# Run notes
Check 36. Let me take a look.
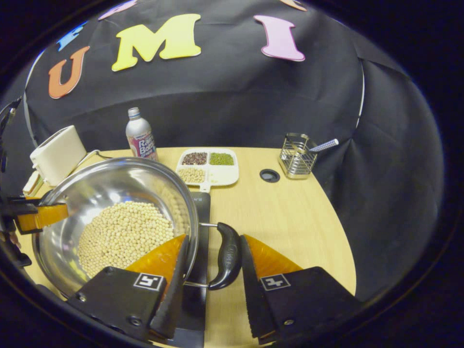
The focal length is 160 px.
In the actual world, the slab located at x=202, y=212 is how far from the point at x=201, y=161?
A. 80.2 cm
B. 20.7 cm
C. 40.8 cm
B
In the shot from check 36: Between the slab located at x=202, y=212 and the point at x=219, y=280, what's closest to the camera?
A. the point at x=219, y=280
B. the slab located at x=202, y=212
A
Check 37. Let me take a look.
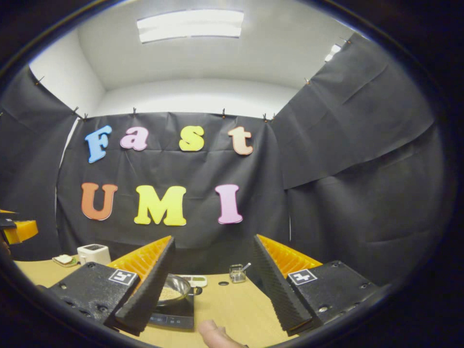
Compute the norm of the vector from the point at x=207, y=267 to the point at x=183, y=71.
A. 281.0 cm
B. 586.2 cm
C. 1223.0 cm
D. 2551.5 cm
A
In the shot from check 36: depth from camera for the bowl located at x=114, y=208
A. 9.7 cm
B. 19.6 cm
B
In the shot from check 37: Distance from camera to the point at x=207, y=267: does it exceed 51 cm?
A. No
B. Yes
B
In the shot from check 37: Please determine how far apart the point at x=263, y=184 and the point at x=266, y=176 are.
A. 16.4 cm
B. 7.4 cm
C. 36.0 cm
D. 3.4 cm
B
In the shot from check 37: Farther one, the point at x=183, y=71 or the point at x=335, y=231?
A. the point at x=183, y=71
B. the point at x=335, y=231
A
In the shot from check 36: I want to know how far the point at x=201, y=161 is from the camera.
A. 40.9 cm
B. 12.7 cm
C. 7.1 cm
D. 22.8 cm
A
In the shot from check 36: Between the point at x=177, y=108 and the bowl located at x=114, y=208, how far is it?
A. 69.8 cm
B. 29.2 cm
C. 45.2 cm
C
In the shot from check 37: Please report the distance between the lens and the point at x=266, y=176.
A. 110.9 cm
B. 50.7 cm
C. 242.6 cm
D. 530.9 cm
A
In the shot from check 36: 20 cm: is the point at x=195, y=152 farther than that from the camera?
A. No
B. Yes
B
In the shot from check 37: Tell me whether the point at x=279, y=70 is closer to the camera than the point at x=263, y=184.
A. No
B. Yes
A
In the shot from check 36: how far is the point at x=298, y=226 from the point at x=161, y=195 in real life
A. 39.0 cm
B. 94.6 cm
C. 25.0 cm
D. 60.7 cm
C
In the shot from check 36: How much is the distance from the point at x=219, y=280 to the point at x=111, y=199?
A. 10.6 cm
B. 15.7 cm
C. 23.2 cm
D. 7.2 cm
C
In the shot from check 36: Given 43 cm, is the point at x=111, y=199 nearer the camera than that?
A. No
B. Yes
B
